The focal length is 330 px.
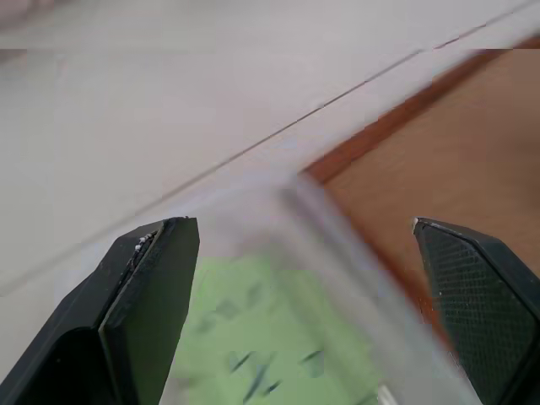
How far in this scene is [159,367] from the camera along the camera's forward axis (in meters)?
0.07

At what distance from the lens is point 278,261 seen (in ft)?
0.70

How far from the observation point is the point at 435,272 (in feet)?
0.30

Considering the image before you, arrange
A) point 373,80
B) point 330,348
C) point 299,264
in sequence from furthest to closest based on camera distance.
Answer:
point 373,80 → point 299,264 → point 330,348

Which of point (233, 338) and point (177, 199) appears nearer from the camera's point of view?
point (233, 338)

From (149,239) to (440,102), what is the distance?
282 millimetres

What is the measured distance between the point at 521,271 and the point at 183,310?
78mm

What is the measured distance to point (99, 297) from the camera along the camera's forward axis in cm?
5.9

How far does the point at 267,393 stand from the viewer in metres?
0.18

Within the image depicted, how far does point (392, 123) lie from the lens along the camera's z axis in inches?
10.44

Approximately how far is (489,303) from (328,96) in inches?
10.08

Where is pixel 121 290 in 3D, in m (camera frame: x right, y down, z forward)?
(-0.028, 0.016, 0.061)

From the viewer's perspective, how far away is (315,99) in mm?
292

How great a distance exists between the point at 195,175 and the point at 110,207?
0.210 feet

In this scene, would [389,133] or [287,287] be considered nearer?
[287,287]

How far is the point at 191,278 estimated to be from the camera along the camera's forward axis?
9.8cm

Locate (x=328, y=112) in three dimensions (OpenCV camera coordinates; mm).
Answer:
(50, -78, 282)

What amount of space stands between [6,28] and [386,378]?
1.412 ft

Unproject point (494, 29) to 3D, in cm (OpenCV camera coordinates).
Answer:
(24.0, -18.7, 34.8)

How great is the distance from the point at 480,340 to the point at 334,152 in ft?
0.61

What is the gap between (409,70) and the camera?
314 millimetres

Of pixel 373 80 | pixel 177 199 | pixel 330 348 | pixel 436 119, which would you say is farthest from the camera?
pixel 373 80

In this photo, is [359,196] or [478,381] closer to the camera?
[478,381]
